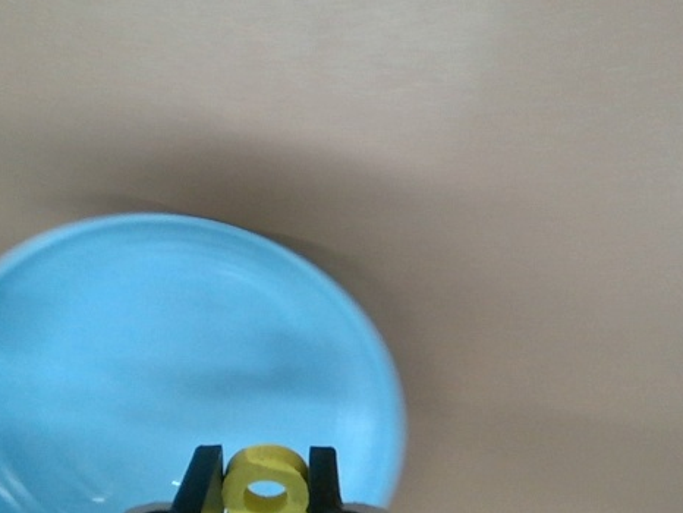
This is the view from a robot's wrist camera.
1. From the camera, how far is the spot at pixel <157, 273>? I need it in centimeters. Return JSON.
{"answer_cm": 23.4}
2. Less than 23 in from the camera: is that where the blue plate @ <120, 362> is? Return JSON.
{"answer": true}
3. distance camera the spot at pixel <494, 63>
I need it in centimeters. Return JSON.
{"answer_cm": 23.2}
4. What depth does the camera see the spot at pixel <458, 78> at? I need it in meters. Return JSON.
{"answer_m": 0.232}
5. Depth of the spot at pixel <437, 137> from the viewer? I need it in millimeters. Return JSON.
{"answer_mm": 238}
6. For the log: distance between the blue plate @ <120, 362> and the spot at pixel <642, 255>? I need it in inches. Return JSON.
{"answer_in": 9.3}
